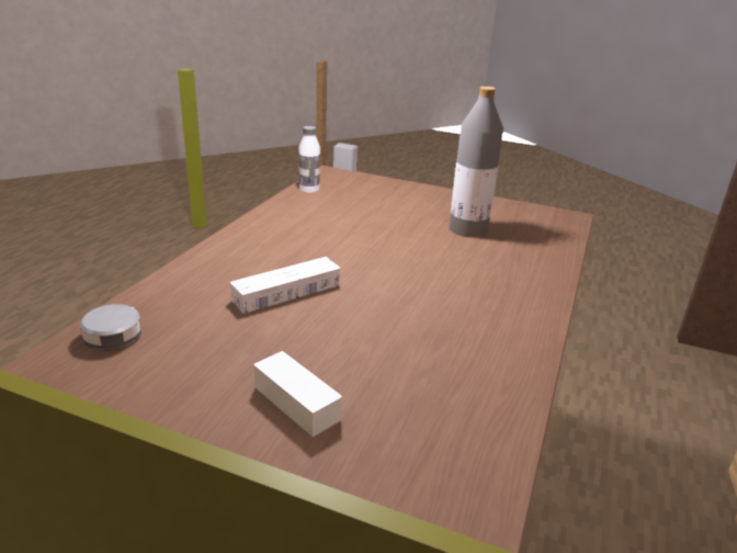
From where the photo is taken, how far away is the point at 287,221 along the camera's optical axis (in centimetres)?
138.2

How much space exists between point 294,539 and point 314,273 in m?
0.618

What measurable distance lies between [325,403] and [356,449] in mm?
70

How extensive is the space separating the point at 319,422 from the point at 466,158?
2.311ft

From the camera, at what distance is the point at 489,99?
123.6 centimetres

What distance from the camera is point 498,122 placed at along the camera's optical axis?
1.250 m

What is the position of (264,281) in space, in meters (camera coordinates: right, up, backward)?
(-0.178, -0.008, -1.060)

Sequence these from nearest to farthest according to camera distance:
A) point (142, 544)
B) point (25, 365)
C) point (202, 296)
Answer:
point (142, 544)
point (25, 365)
point (202, 296)

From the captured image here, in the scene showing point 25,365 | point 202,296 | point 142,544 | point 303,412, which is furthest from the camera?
point 202,296

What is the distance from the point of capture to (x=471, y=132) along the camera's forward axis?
49.18 inches

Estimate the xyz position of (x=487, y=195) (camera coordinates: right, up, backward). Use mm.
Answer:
(253, 171, -1310)

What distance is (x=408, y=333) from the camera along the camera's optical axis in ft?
3.309

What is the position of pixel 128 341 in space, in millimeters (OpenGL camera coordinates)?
(-362, -99, -935)

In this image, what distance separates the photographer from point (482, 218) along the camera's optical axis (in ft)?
4.373

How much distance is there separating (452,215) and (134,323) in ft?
2.345

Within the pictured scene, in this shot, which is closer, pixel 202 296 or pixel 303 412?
pixel 303 412

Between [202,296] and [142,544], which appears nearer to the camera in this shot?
[142,544]

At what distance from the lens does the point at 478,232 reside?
4.418 ft

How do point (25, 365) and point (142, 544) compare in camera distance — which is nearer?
point (142, 544)

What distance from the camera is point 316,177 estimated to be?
5.031 ft

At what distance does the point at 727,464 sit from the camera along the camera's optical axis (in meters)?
2.068

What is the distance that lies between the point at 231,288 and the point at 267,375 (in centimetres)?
26.6

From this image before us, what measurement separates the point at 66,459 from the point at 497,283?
80.1cm
